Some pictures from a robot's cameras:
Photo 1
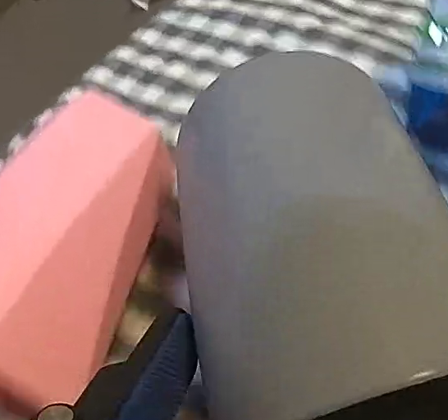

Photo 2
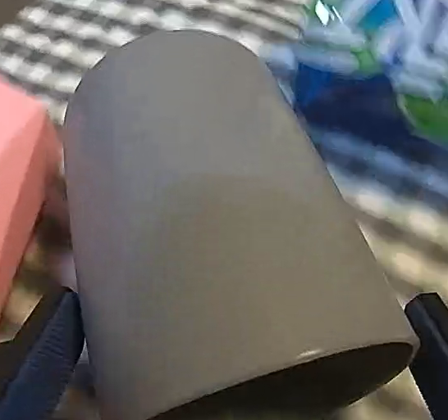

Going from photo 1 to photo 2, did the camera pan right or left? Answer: right
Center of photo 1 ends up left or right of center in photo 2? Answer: left
